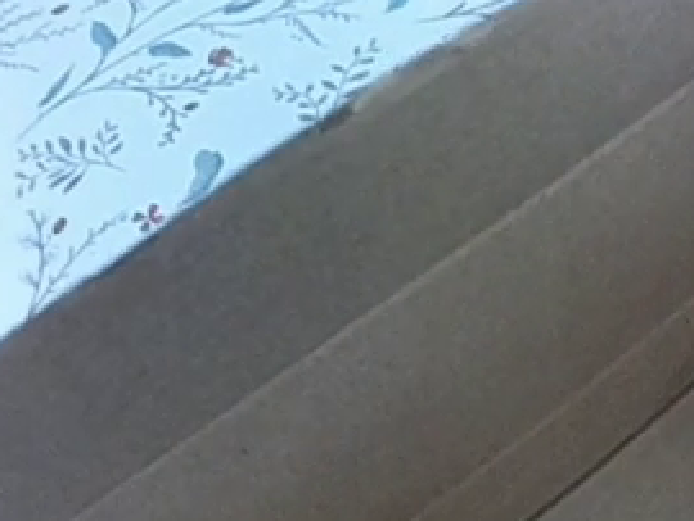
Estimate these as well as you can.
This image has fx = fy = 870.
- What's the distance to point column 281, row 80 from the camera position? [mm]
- 366 mm
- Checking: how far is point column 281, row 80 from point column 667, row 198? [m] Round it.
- 0.23 m
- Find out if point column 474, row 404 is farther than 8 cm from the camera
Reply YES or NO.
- YES
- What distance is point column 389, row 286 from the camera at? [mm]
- 127 mm
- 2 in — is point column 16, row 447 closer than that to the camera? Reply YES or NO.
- NO
